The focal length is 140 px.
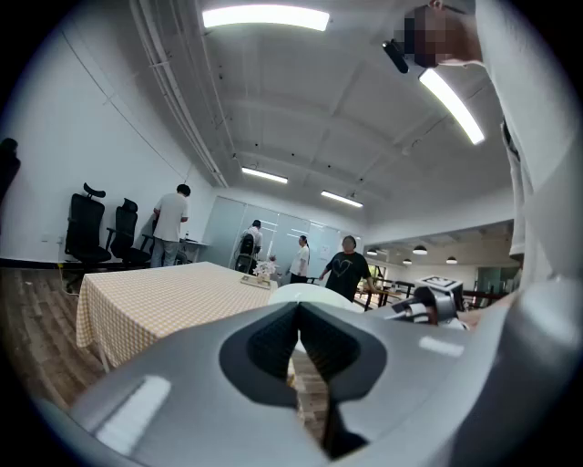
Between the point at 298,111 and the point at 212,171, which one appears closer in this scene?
the point at 298,111

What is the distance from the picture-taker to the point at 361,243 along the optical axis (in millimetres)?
4572

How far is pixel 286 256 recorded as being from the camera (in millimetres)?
4002

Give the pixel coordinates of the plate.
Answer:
(313, 293)

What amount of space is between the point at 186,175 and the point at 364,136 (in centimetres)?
392.1

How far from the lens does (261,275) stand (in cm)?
126.1

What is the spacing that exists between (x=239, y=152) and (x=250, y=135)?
0.57m

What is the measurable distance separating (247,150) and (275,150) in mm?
751

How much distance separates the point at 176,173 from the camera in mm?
2250

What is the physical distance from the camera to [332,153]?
3.03 m

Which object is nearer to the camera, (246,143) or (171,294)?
(171,294)

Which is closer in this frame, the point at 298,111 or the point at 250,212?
the point at 298,111

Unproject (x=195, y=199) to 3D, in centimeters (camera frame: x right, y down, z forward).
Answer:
(-260.8, -90.2, 311.2)

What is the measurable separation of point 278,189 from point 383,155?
3.07 meters

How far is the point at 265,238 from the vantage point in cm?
396.9

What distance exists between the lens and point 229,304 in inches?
23.57

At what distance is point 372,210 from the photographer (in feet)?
15.03

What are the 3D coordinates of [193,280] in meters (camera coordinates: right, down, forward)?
(-0.610, 0.284, 0.700)
